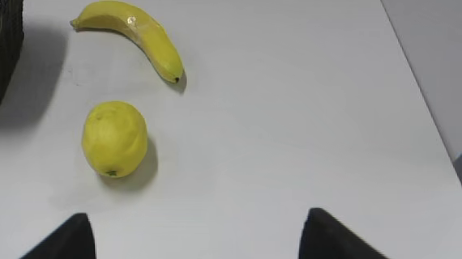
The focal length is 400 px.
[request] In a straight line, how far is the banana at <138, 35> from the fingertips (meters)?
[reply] 0.425
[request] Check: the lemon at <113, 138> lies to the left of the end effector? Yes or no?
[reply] Yes
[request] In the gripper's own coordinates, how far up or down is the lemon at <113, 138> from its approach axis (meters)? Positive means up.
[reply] -0.057
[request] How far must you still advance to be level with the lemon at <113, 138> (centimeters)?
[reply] 23.9
